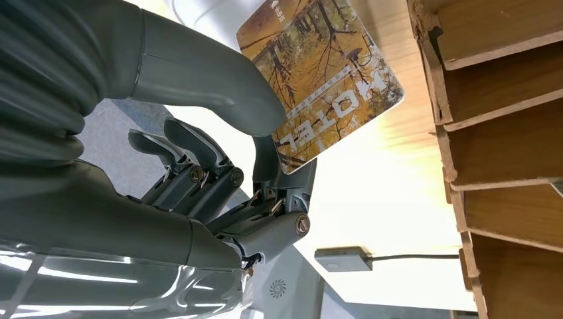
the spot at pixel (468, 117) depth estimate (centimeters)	10.7
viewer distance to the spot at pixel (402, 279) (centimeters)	44.5
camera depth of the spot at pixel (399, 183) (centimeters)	28.4
